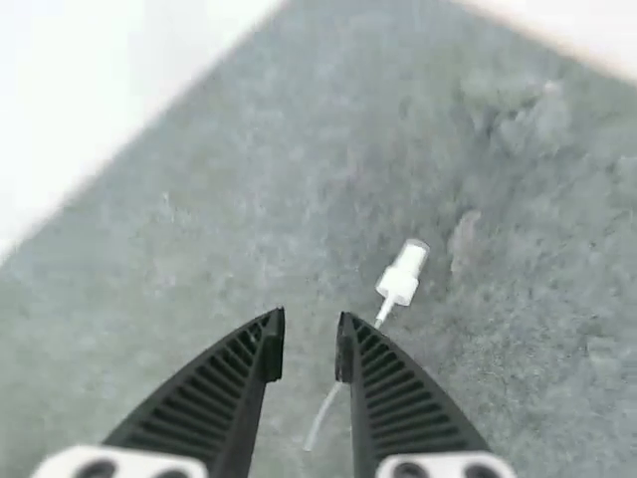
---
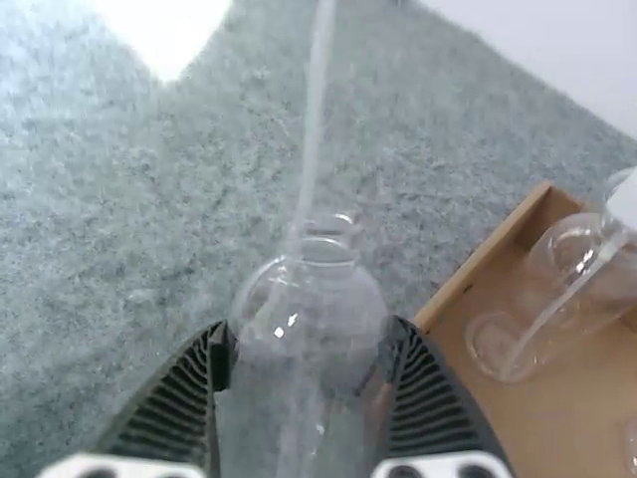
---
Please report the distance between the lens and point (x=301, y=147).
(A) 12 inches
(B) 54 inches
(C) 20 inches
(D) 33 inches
A
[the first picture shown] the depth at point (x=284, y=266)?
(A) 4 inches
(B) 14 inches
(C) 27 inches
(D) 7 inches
B
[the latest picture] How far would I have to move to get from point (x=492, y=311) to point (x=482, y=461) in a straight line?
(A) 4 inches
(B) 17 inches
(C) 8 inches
C
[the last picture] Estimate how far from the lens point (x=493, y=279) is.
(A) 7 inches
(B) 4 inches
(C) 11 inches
C
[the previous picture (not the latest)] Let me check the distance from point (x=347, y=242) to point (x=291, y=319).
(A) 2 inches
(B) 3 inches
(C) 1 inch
B
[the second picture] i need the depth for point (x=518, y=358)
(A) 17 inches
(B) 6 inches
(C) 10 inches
C
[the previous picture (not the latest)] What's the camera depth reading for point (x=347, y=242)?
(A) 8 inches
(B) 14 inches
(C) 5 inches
B
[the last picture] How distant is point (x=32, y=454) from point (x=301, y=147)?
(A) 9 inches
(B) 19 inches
A
